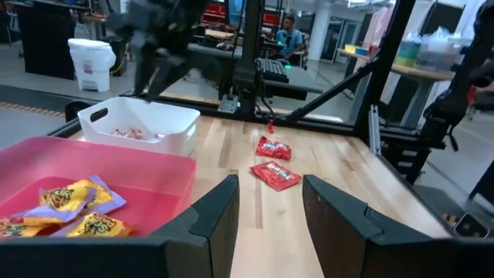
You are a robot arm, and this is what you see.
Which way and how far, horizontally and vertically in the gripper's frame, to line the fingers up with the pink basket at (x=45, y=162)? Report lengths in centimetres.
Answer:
32.9 centimetres left / 10.7 centimetres down
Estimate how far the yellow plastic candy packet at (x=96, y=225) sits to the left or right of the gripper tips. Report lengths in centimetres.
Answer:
18.4 centimetres left
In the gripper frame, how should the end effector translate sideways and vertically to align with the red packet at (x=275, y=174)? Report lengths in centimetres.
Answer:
4.0 centimetres right / 17.5 centimetres down
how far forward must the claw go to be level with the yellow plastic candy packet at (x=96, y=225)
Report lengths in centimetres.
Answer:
~13.5 centimetres
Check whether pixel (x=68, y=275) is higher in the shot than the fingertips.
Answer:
no
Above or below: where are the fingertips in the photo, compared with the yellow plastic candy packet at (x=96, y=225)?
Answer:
above
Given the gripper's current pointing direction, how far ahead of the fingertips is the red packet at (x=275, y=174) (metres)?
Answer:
~0.346 metres
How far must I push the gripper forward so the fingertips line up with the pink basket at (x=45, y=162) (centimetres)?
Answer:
~25.3 centimetres
